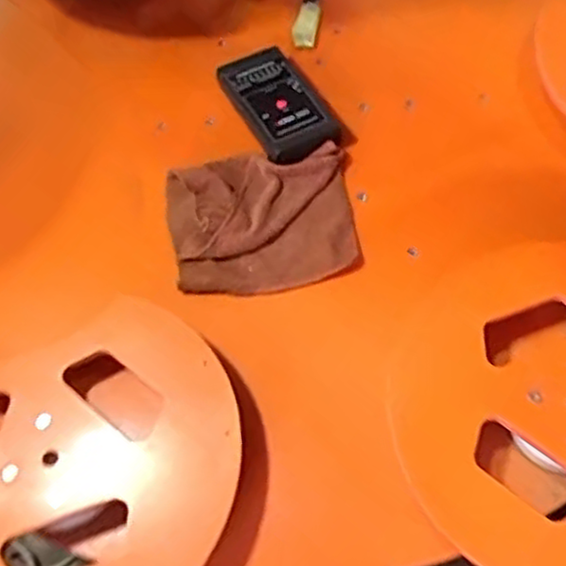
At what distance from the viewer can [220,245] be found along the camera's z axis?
2.145 feet

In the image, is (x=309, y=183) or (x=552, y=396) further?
(x=309, y=183)

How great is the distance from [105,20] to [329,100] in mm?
248

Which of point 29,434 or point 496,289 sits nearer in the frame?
point 496,289

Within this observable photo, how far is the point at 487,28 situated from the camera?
77.7 cm

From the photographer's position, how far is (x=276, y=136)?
0.696 m

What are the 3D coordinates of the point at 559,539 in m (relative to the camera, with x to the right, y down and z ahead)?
(0.189, 0.176, 0.497)

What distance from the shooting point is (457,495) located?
520 mm

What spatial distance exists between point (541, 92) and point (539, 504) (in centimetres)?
41.7

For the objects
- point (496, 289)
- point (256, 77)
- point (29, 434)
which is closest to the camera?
point (496, 289)

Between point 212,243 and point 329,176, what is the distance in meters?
0.130

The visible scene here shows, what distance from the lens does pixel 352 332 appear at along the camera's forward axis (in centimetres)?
61.4

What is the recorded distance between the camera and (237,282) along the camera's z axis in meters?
0.644

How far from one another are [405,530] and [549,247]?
0.254 m

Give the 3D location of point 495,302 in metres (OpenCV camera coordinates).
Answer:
(0.172, 0.016, 0.589)

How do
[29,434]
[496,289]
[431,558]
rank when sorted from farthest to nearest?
[29,434] → [496,289] → [431,558]

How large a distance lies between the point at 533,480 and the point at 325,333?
7.83 inches

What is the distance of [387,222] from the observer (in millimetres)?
666

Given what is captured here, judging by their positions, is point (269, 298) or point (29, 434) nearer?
point (269, 298)

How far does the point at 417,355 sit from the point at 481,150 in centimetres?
24.1

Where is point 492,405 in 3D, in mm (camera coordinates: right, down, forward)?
(157, 92, 545)

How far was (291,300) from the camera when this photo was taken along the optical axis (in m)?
0.631

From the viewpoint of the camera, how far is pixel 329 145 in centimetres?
69.9
